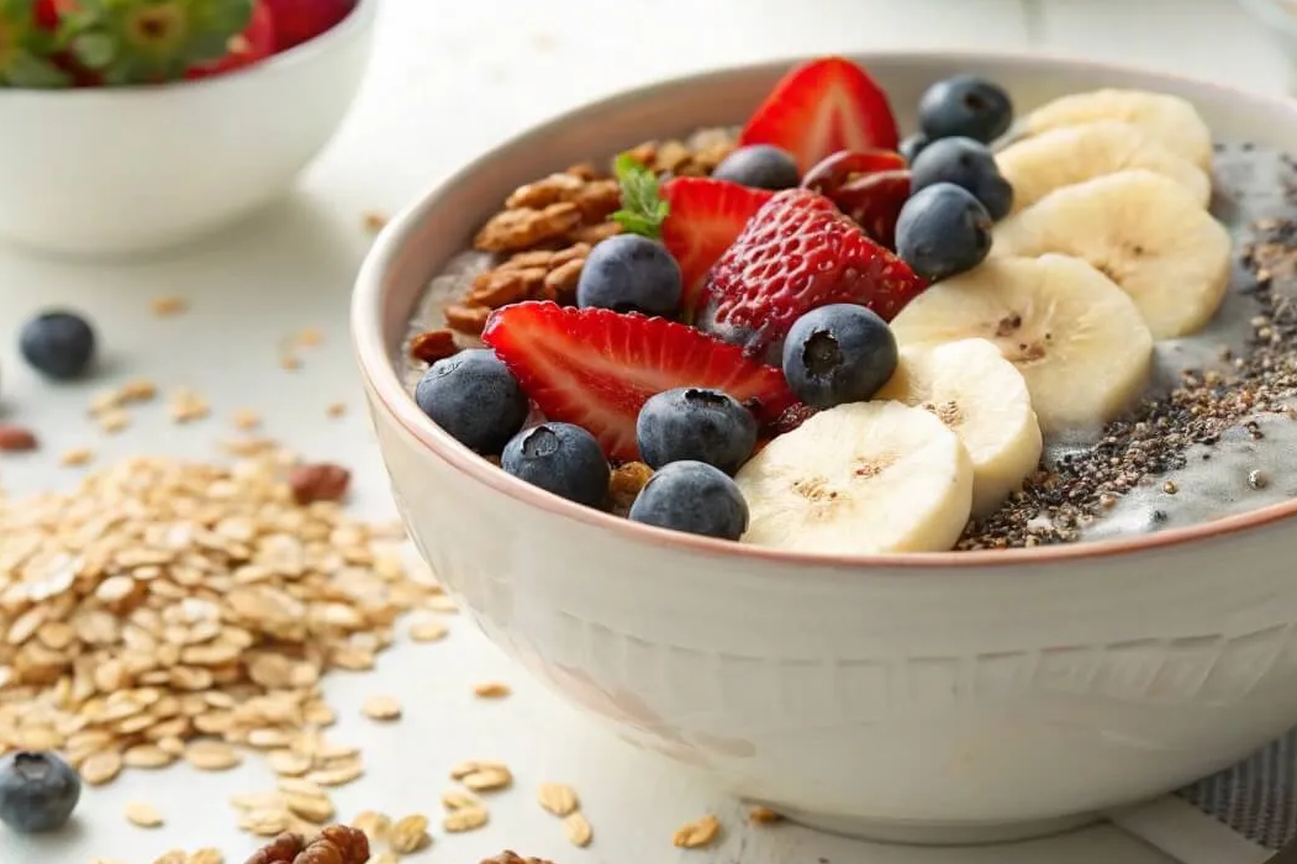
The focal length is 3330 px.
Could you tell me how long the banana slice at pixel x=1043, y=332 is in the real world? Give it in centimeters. 3.3 centimeters
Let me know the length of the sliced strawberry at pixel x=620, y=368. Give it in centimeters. 4.1 centimeters
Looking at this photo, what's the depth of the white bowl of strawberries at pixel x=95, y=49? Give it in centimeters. 58.8 centimeters
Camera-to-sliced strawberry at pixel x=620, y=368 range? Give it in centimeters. 44.9 centimeters
